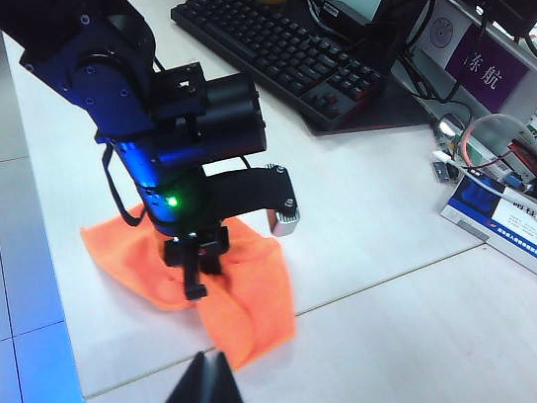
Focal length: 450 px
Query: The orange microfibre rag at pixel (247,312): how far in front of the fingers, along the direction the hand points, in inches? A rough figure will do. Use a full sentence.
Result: Ignoring sideways offset, the orange microfibre rag at pixel (247,312) is ahead of the fingertips along the gripper's pointing direction by 10in.
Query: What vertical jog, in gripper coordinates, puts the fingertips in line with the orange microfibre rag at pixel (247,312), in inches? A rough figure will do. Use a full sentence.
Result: The up/down move of the end effector in its own frame that lines it up with the orange microfibre rag at pixel (247,312) is 10in down.
